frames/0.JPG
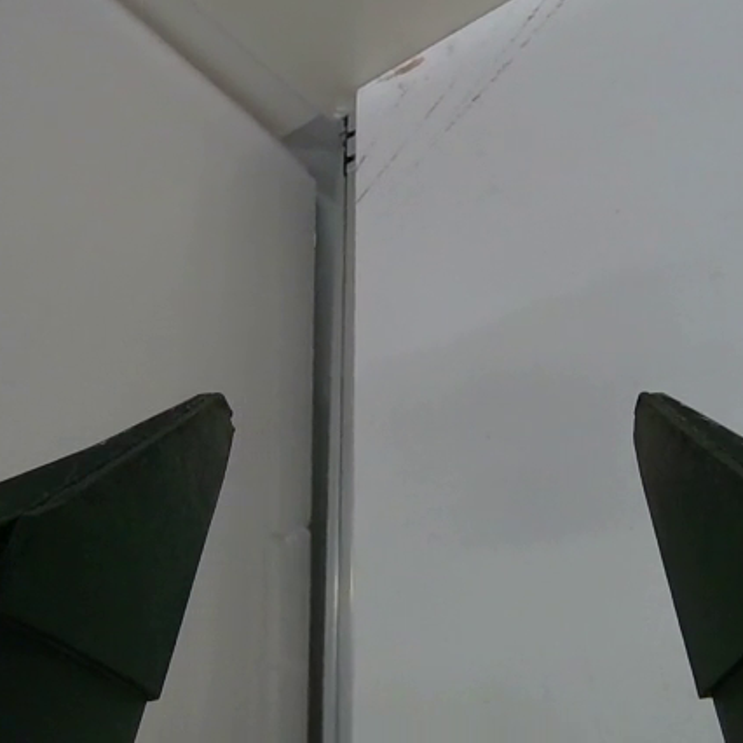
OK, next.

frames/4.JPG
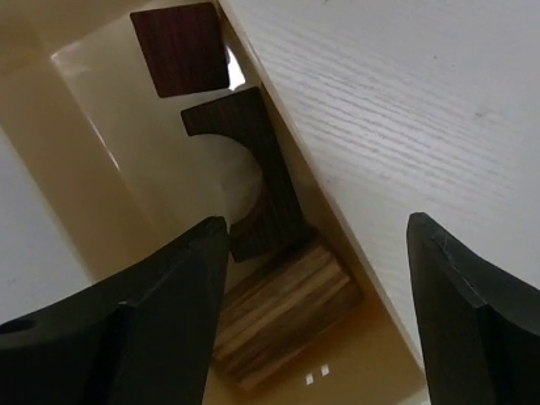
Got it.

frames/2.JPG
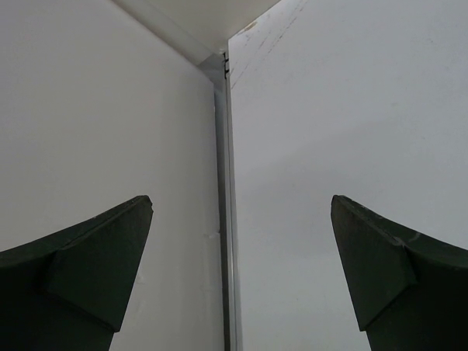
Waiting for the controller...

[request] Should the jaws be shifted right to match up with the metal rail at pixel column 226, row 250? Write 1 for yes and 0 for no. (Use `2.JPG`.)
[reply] 0
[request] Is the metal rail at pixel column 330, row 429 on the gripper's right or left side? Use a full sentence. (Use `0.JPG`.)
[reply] To reach the metal rail at pixel column 330, row 429, the hand has to go left.
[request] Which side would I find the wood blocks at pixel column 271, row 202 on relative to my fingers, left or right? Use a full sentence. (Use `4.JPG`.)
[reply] Compared with the jaws, the wood blocks at pixel column 271, row 202 are off to the left.
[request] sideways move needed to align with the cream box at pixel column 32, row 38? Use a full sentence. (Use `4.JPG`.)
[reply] The sideways correction needed to align the end effector with the cream box at pixel column 32, row 38 is 111 mm to the left.
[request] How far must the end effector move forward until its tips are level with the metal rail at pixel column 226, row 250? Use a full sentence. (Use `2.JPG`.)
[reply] The along-axis distance from the fingertips to the metal rail at pixel column 226, row 250 works out to 131 mm.
